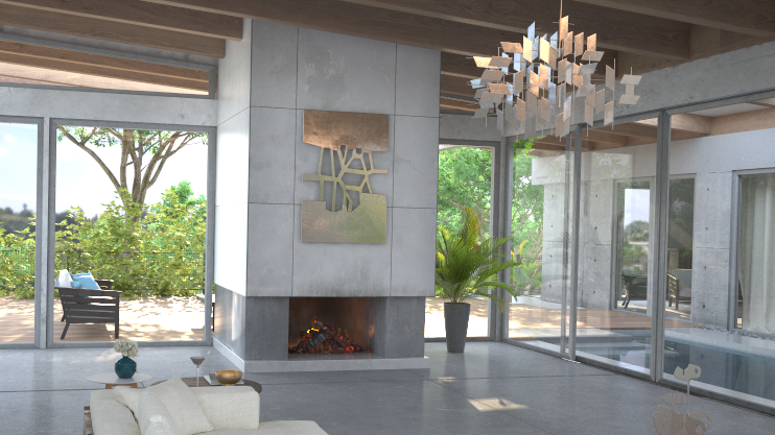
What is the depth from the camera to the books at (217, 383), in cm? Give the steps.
Opposite edges: (201, 378), (243, 383)
True span parallel to the image plane ≈ 28.5 cm
Span in pixels = √((243 - 201)² + (383 - 378)²) = 42 px
Focal length ≈ 930 px
Depth = focal length · true span / span in pixels = 930 · 28.5 / 42 = 631.1 cm
